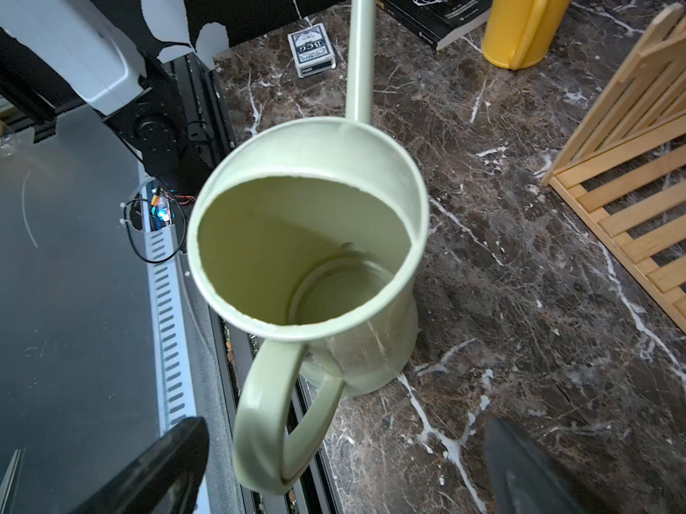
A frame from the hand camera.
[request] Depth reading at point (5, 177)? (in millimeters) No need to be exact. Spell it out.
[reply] Four hundred ninety-two millimetres.
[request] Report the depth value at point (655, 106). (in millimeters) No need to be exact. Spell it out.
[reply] Two hundred ninety-nine millimetres.
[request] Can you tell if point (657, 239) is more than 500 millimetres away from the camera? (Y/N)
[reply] N.
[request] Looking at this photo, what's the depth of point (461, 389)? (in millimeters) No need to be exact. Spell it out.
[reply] Two hundred seventy-nine millimetres.
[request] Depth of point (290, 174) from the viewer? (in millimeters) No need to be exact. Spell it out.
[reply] One hundred twenty-seven millimetres.
